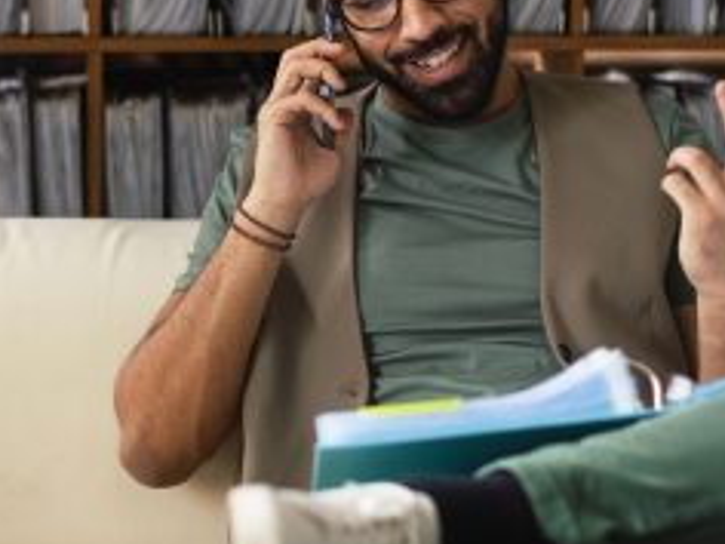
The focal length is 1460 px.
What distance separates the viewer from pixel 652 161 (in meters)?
1.56

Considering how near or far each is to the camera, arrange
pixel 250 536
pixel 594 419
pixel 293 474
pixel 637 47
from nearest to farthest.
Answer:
pixel 250 536
pixel 594 419
pixel 293 474
pixel 637 47

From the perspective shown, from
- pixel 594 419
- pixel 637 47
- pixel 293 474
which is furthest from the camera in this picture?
pixel 637 47

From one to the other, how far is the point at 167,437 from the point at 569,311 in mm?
427

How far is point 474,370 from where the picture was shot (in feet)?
4.91

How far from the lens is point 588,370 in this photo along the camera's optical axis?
112 cm

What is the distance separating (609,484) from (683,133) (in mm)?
727

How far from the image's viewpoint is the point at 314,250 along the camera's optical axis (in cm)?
154

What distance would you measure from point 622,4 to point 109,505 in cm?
99

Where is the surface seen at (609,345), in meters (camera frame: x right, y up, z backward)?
(0.25, -0.07, -1.48)

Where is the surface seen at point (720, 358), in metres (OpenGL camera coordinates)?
(0.34, -0.08, -1.42)

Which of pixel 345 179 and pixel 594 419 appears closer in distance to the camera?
pixel 594 419

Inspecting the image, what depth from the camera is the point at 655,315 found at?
1.52 m

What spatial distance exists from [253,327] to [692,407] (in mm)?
553

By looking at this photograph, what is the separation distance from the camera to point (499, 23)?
1.55 metres

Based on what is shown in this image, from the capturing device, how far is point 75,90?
206 centimetres

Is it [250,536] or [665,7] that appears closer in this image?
[250,536]

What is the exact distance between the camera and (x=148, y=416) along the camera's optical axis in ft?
4.85

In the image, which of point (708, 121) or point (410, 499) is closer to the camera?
point (410, 499)

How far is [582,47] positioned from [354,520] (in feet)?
4.09

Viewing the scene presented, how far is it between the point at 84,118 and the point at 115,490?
0.67 m

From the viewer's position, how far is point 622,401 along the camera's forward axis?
110cm

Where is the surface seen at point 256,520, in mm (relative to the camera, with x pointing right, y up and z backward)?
(-62, -145, -855)
